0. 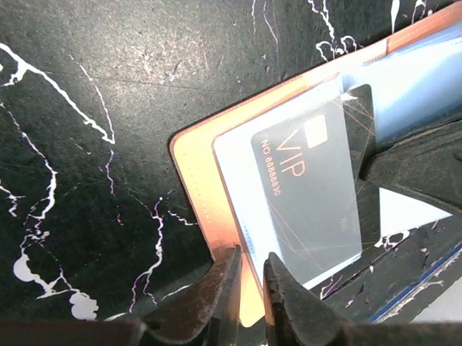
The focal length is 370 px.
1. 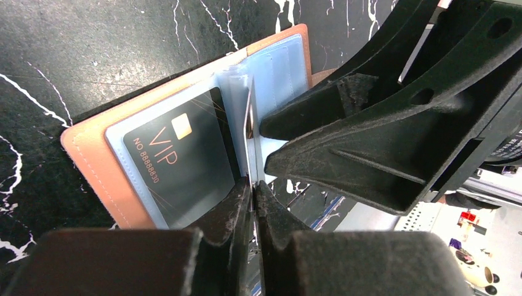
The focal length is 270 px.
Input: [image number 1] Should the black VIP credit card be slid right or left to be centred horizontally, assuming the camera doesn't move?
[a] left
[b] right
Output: b
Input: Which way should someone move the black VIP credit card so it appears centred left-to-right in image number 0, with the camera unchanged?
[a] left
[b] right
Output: a
